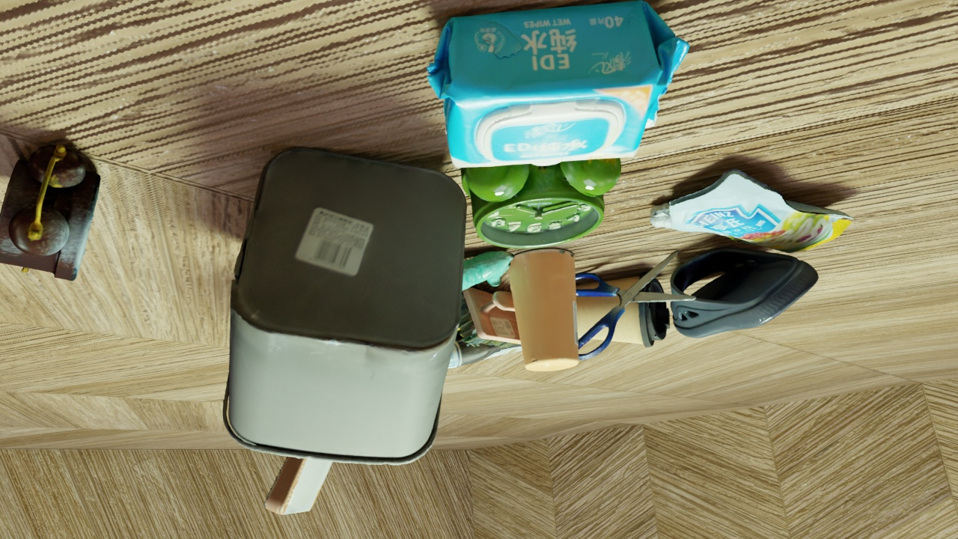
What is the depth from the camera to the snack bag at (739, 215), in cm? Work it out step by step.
Edges: (667, 202), (840, 235)
Actual size across the line of sight ≈ 16.7 cm
Size in pixels = sqrt((840 - 667)^2 + (235 - 202)^2) = 176 px
Focal length ≈ 690 px
Depth = focal length * actual size / size in pixels = 690 * 16.7 / 176 = 65.5 cm
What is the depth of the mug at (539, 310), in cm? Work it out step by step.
Edges: (540, 249), (547, 371)
Actual size across the line of sight ≈ 13.5 cm
Size in pixels = sqrt((547 - 540)^2 + (371 - 249)^2) = 122 px
Depth = focal length * actual size / size in pixels = 690 * 13.5 / 122 = 76.4 cm
